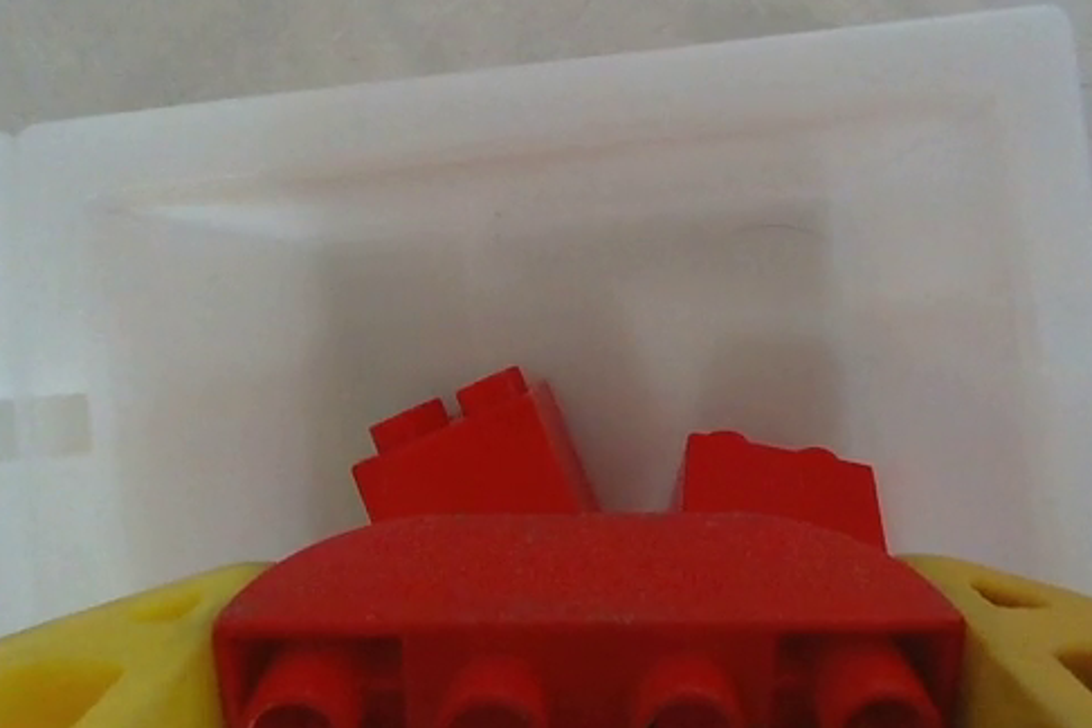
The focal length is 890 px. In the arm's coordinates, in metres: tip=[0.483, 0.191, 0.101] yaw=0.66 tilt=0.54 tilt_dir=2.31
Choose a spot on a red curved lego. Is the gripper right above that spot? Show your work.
Red curved lego: at (594, 634)
Spot straight below the gripper: (585, 610)
Offset right in the image ≈ 0.002 m
Offset up in the image ≈ 0.006 m (measured in the arm's xy plane; from this camera angle, the point appears below the landing spot)
Image right, in the arm's axes = (cos(yaw), sin(yaw)) = (cos(0.66), sin(0.66)) = (0.790, 0.613)
Image up, in the arm's axes = (-sin(yaw), cos(yaw)) = (-0.613, 0.790)
Move = offset right × image right + offset up × image up = 0.002 × (0.790, 0.613) + 0.006 × (-0.613, 0.790) = (-0.002, 0.006) m
Target = tip + move = (0.483, 0.191) + (-0.002, 0.006) = (0.481, 0.197) m
Distance to move = √((-0.002)² + 0.006²) = 0.006 m
Lined up (within 0.02 m)? 0.006 < 0.02, so yes
